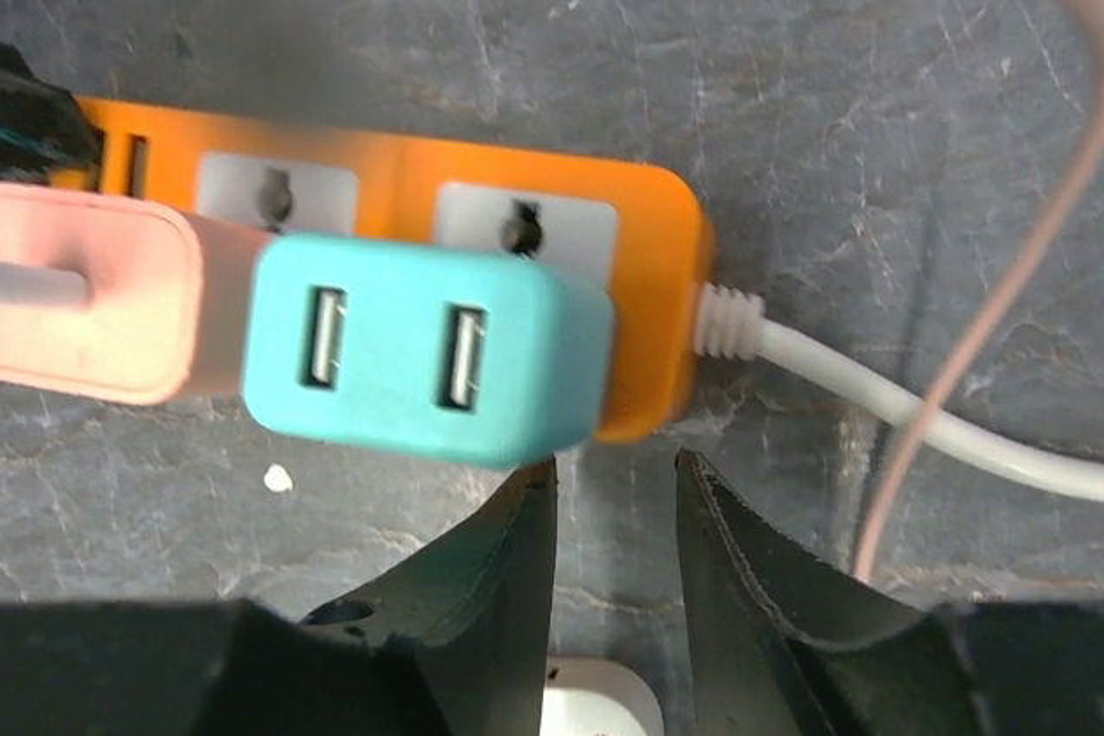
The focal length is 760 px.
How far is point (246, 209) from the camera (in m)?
0.142
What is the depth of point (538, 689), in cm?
10.9
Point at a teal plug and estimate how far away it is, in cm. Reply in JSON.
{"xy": [428, 351], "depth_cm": 8.9}
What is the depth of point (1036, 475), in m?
0.148
